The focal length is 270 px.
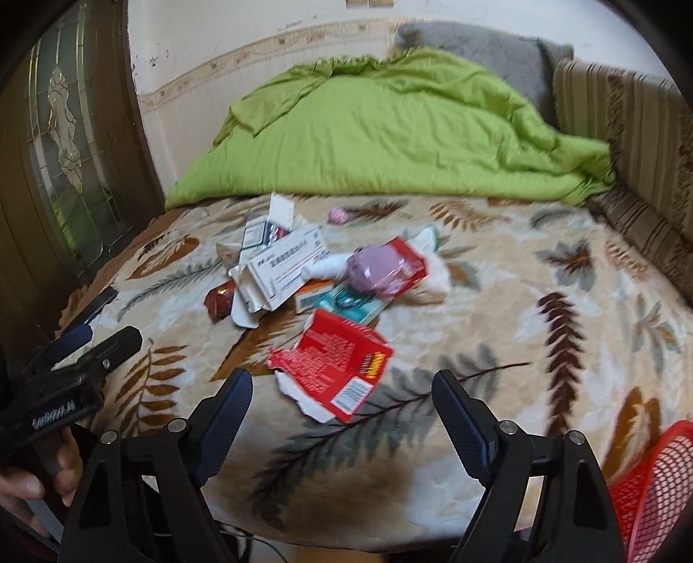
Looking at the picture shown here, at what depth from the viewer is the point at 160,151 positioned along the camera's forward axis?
2.844ft

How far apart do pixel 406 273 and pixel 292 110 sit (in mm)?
614

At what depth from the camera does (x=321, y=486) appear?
151 millimetres

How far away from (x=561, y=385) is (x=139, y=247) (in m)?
0.804

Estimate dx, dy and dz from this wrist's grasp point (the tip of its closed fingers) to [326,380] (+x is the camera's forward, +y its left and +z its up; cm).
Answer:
(7.5, 1.3, -2.7)

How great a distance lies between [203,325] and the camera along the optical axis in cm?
27.6

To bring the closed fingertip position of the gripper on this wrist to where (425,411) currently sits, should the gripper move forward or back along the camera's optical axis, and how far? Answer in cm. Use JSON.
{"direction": "forward", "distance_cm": 5.0}

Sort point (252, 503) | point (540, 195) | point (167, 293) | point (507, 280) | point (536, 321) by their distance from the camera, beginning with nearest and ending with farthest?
point (252, 503)
point (536, 321)
point (507, 280)
point (167, 293)
point (540, 195)

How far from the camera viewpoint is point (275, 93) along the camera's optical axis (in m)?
0.569

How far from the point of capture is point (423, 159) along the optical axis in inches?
21.07

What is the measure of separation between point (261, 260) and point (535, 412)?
0.892ft

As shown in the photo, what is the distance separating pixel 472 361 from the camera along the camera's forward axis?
204 mm

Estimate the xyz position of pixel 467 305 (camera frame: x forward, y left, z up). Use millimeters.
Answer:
(260, -133, -6)

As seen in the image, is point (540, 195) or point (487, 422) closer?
point (487, 422)

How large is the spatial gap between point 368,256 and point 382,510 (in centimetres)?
21.1

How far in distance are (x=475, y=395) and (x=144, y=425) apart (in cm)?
30.4

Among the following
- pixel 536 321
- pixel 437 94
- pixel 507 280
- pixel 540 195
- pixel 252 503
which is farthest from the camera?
pixel 437 94

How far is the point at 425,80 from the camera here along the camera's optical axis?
0.555m

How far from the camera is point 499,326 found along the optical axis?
0.753ft

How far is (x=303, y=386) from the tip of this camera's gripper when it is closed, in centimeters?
8.2

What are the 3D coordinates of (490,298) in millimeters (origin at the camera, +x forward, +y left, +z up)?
(263, -165, 1)

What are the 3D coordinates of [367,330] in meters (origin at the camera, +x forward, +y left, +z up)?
(0.212, -0.020, -0.025)

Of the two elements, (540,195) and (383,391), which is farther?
(540,195)

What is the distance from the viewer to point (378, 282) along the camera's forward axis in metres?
0.238

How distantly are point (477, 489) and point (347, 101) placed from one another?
786 mm

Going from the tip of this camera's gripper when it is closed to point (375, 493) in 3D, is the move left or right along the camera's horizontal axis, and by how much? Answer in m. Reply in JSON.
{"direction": "right", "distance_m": 0.022}
